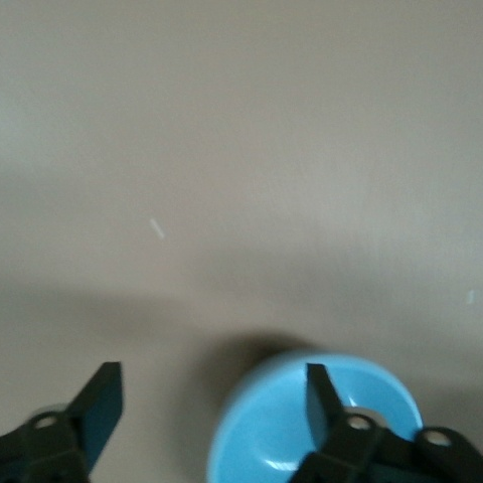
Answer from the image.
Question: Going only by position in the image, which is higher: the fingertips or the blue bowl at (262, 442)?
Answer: the fingertips

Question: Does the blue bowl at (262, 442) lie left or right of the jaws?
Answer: right

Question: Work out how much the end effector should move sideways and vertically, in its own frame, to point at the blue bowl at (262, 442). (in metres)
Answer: right: 0.026 m, then down: 0.067 m

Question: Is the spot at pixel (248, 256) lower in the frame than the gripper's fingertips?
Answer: no

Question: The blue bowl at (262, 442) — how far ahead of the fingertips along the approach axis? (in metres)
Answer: about 0.073 m

